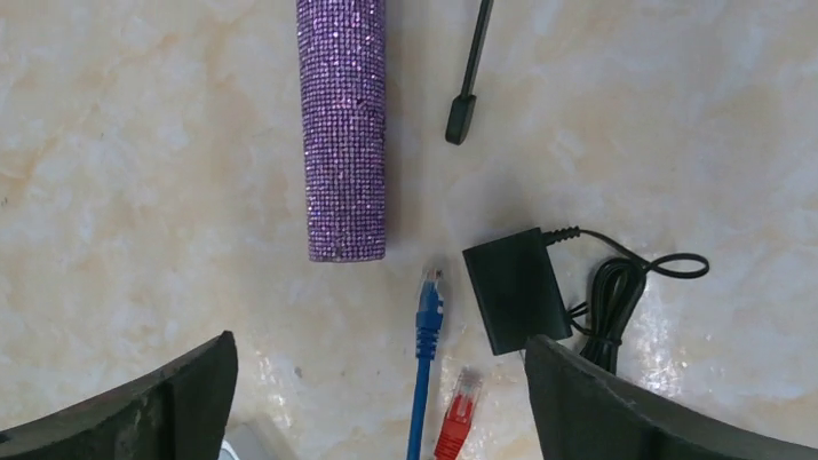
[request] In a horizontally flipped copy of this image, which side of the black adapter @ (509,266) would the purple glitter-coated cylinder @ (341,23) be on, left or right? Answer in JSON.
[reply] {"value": "right"}
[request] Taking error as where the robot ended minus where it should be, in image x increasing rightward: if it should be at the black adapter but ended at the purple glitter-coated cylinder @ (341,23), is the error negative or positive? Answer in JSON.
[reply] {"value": "negative"}
